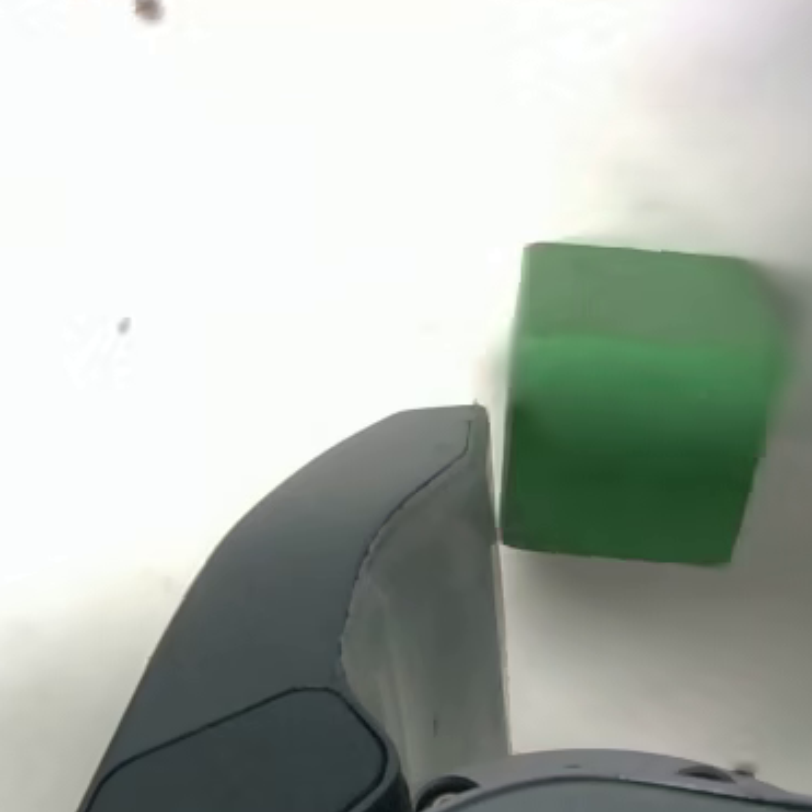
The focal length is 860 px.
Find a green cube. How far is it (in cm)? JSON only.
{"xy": [642, 416], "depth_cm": 12.4}
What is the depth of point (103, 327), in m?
0.17
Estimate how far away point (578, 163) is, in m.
0.15
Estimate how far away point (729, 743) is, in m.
0.23
